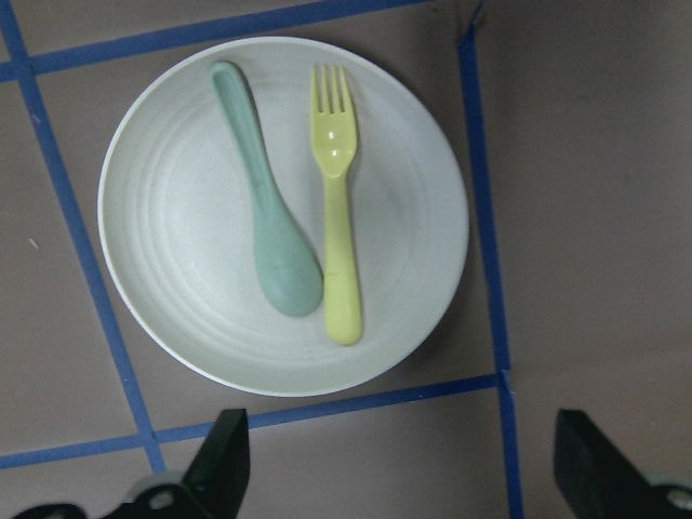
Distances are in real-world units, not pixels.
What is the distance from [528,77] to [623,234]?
112mm

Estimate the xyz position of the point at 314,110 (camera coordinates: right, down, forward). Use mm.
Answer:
(-22, -79, 272)

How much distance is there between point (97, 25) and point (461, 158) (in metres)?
0.207

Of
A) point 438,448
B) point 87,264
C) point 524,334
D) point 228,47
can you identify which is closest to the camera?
point 228,47

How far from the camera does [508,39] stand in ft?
0.896

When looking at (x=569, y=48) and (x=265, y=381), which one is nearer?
(x=569, y=48)

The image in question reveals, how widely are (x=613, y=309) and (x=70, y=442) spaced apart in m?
0.364

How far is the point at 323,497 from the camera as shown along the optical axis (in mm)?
353

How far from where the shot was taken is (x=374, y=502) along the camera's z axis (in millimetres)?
355

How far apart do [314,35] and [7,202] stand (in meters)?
0.199

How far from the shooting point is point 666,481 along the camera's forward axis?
1.164ft

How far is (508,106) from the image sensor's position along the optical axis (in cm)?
28.3

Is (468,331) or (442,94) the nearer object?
(442,94)

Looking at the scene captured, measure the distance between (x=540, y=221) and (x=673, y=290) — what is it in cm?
10.0

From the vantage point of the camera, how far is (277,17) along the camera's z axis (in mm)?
266

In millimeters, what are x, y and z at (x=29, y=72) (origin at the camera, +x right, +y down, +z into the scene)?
(-173, -99, 268)

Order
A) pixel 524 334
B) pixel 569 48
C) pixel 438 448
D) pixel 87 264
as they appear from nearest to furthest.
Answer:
pixel 569 48 → pixel 87 264 → pixel 524 334 → pixel 438 448

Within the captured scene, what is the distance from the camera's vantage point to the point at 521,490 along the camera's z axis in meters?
0.355

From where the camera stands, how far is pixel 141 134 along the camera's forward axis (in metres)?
0.275

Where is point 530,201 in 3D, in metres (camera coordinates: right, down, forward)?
(0.104, -0.033, 0.299)

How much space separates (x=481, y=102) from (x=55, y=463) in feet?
1.175

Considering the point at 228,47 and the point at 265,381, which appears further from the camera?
the point at 265,381

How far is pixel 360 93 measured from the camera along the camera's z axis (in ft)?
0.907
